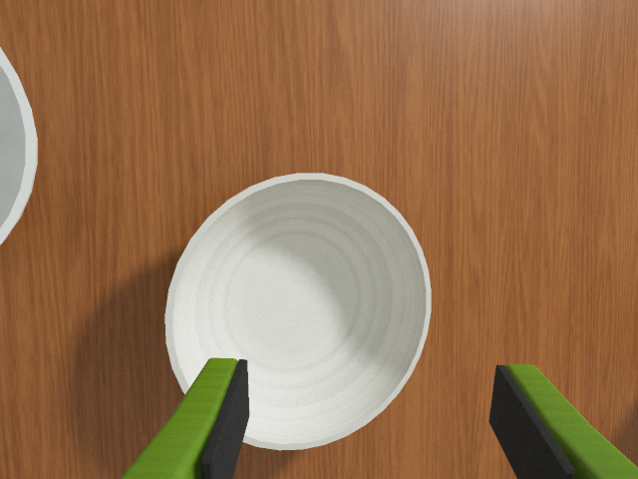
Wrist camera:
Operator: gripper axis vs the bowl near (303, 305): inside 2 centimetres? Return a boolean.
Robot: False
Operator: Please find the distance between the spot at (282, 263) and the gripper's fingertips. A rough figure will do. Don't use digits.
Robot: Thirteen centimetres
Operator: how do i move the hand so it points straight at the spot at (229, 94), left/right and up/down
A rough figure will do. Don't use digits.
Robot: Left six centimetres and up seven centimetres
Operator: teleop check: sideways distance from claw to the spot at (5, 315)? A rough figure will do. Don't use digits.
Robot: Left fifteen centimetres
